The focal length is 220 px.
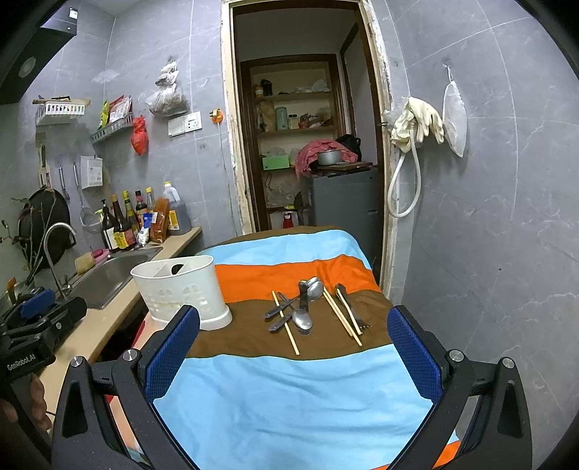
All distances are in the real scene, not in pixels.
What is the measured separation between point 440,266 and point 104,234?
1539 millimetres

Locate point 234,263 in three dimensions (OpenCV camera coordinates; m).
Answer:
(-0.156, 0.053, 0.600)

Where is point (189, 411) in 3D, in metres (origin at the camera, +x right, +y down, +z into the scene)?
(-0.135, 0.223, 0.209)

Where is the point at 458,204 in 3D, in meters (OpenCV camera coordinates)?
(0.612, -0.146, 0.635)

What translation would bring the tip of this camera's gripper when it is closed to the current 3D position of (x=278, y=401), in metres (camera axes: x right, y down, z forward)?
(-0.017, 0.161, 0.100)

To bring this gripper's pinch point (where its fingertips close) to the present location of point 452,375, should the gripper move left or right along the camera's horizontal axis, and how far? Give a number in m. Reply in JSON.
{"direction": "right", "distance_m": 0.055}

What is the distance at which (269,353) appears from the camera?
311 mm

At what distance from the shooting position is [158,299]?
349mm

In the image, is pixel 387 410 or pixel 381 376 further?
pixel 381 376

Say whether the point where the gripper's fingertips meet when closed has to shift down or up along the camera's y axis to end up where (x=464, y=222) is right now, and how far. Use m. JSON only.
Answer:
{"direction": "up", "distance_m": 0.113}

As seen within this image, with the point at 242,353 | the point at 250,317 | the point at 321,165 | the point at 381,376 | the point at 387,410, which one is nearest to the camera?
the point at 387,410

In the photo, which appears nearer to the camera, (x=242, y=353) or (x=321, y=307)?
(x=242, y=353)

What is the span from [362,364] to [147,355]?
293 mm

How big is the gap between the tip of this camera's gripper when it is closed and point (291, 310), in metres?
0.296

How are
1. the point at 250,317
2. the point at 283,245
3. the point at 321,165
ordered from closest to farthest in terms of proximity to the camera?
the point at 250,317 < the point at 283,245 < the point at 321,165

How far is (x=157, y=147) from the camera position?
0.855 meters

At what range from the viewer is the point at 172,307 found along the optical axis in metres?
0.355

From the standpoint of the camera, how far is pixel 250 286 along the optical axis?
19.95 inches

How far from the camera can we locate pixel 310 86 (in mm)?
1859

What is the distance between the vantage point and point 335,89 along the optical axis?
1760 mm

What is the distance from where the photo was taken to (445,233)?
2.439 feet

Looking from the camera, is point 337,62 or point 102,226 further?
point 337,62

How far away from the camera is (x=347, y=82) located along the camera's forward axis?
5.352ft

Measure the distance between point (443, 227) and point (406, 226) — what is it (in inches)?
10.57

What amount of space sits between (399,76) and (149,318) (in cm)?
131.8

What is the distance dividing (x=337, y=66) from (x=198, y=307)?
2.357 meters

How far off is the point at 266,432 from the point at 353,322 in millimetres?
219
